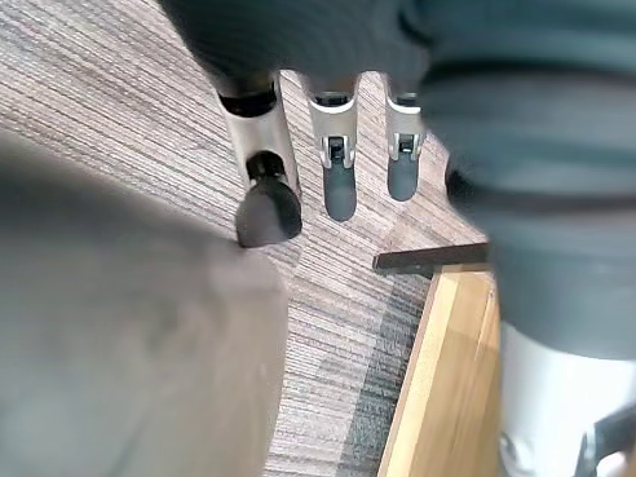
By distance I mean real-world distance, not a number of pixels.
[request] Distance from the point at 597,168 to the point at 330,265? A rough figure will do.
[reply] around 42 cm
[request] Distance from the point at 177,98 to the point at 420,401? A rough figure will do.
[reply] around 38 cm
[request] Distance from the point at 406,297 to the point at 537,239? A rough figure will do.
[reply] around 49 cm
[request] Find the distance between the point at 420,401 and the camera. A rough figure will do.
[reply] around 39 cm
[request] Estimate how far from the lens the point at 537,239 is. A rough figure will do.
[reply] around 4 cm
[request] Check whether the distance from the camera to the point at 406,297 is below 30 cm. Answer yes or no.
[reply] no
